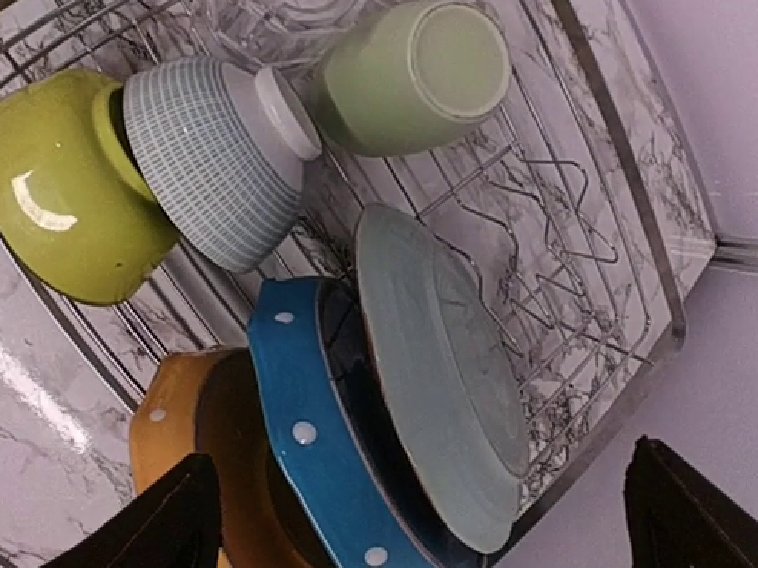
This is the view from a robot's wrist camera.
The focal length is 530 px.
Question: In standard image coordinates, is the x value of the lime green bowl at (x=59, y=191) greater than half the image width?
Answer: no

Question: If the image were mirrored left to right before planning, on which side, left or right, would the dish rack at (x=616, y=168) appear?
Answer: left

